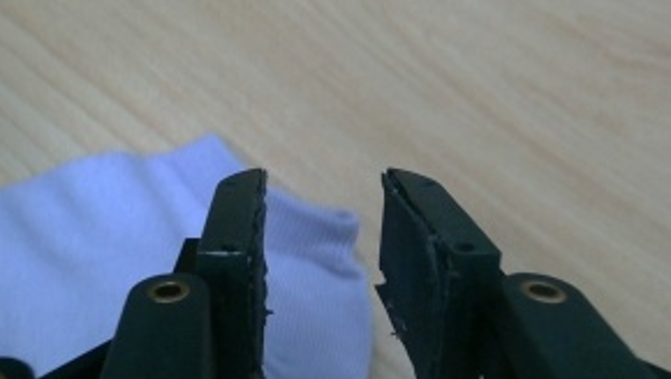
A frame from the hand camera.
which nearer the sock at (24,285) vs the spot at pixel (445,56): sock at (24,285)
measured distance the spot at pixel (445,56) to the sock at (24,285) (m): 0.162
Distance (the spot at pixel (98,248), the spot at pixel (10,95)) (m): 0.076
